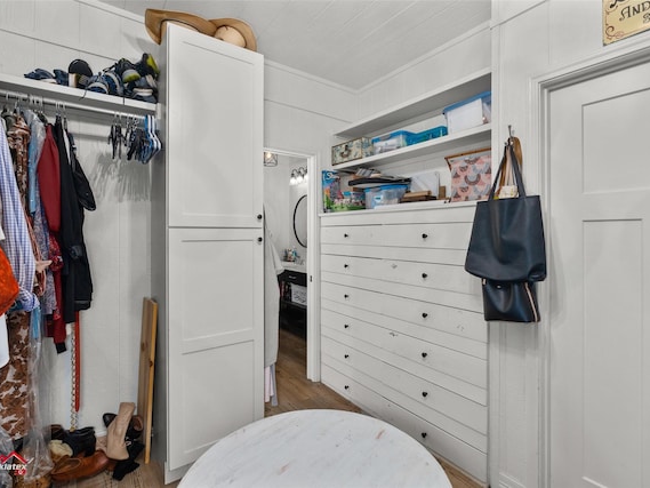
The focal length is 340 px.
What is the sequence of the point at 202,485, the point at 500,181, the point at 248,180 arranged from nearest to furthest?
the point at 202,485 < the point at 500,181 < the point at 248,180

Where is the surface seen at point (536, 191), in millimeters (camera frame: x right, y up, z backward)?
(960, 239, -1514)

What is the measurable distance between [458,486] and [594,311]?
3.72 feet

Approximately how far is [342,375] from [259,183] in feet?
5.49

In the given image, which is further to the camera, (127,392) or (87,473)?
(127,392)

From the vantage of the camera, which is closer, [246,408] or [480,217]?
[480,217]

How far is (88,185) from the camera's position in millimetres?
1823

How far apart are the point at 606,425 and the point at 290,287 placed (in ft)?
10.9

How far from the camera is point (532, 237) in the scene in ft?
4.69

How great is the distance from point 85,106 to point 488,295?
2.29 metres

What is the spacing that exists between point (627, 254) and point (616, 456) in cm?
83

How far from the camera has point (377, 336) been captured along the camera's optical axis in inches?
94.4

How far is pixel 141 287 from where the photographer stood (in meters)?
2.21

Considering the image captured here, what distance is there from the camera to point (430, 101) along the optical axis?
2.32 m

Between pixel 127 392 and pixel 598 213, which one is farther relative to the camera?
pixel 127 392

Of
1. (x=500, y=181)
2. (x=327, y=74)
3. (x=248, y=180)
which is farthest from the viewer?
(x=327, y=74)

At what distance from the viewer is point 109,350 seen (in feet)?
6.98

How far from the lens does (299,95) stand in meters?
2.92

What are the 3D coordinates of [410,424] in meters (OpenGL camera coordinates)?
(0.55, -1.15, -2.14)

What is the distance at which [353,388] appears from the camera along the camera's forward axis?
2608mm

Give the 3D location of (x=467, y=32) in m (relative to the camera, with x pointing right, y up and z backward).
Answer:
(0.97, 1.44, -2.28)

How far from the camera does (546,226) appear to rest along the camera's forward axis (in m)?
1.51

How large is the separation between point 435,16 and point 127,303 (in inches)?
105
